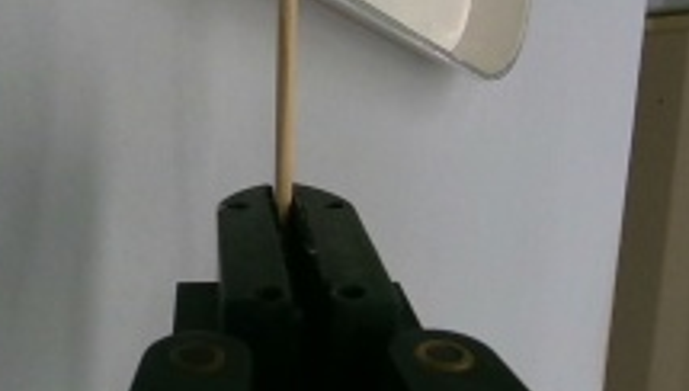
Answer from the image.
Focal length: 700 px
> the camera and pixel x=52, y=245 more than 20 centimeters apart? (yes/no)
No
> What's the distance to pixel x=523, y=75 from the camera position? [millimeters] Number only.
291
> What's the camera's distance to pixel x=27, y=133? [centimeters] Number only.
10.8
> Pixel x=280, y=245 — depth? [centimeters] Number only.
8.8
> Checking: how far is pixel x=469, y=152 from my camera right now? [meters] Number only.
0.254
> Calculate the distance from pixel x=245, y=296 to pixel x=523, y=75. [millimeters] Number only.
238
